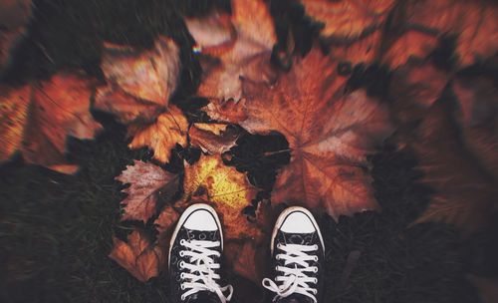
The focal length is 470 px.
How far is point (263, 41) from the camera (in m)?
0.730
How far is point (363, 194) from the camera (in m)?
0.794
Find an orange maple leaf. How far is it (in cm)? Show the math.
Location: (319, 135)
Edge pixels: (289, 73), (355, 210)
Apparent span = √((355 − 289)² + (210 − 73)²) = 152 px
True span ≈ 25.1 cm
Distance from the camera = focal length × true span / apparent span = 470 × 25.1 / 152 = 77.6 cm
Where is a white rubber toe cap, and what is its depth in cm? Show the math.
Location: (201, 221)
Edge pixels: (185, 220), (217, 224)
Apparent span = √((217 − 185)² + (224 − 220)²) = 32 px
True span ≈ 6.1 cm
Distance from the camera = focal length × true span / apparent span = 470 × 6.1 / 32 = 89.6 cm
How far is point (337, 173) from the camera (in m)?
0.795
